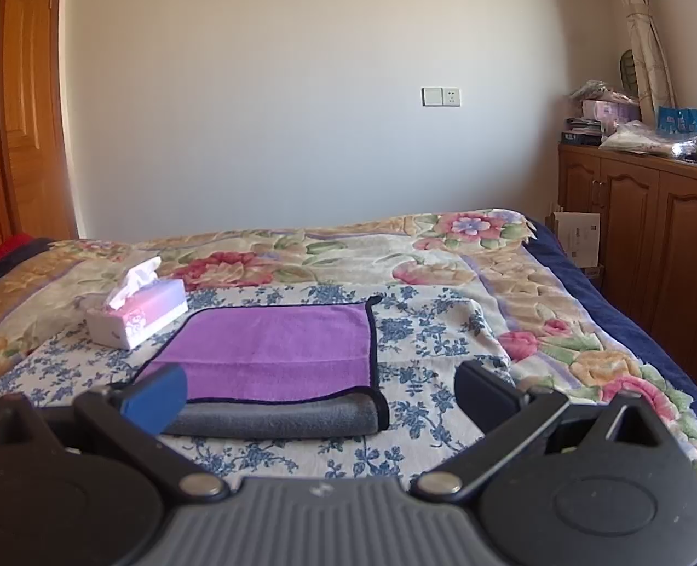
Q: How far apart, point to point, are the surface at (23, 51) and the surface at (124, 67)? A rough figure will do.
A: The segment joining the surface at (23, 51) and the surface at (124, 67) has a length of 0.6 meters.
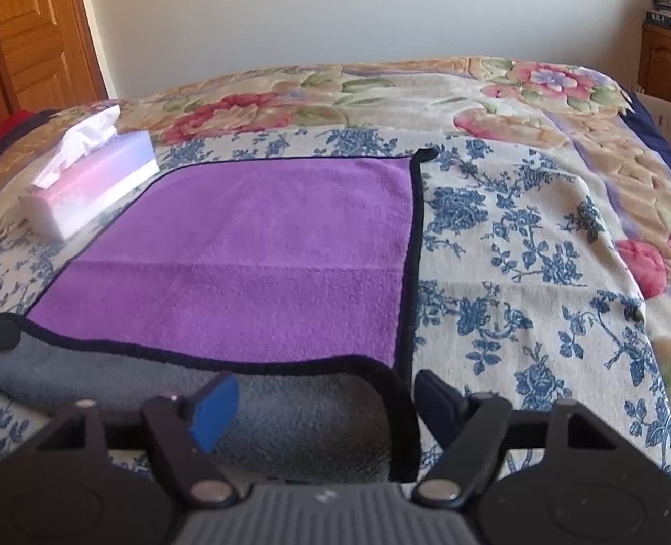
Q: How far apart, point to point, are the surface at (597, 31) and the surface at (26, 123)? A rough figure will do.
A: The segment joining the surface at (597, 31) and the surface at (26, 123) has a length of 1.9 meters.
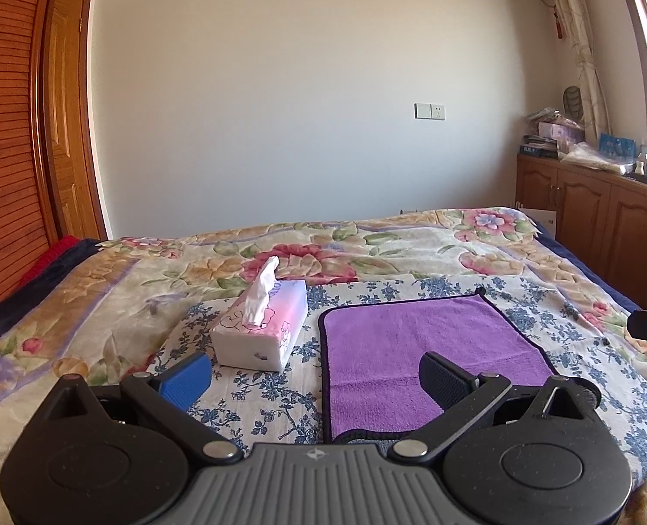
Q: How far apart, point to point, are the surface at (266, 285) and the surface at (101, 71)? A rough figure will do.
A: The segment joining the surface at (266, 285) and the surface at (101, 71) has a length of 1.9 meters.
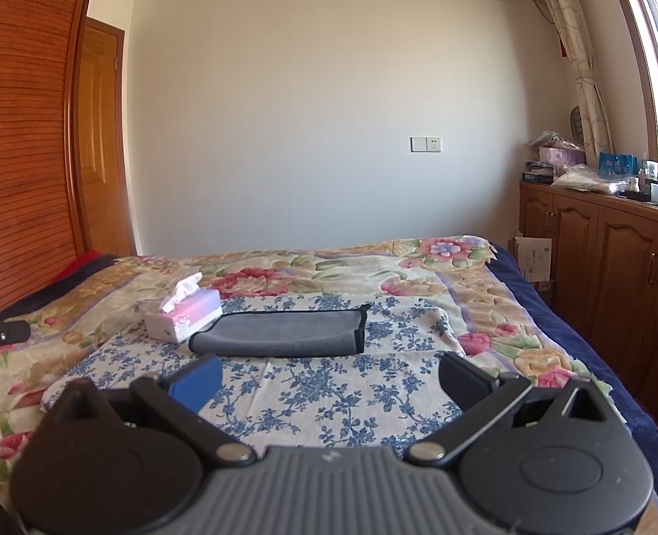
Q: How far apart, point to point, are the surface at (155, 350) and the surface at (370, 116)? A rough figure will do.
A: The segment joining the surface at (155, 350) and the surface at (370, 116) has a length of 1.6 meters.
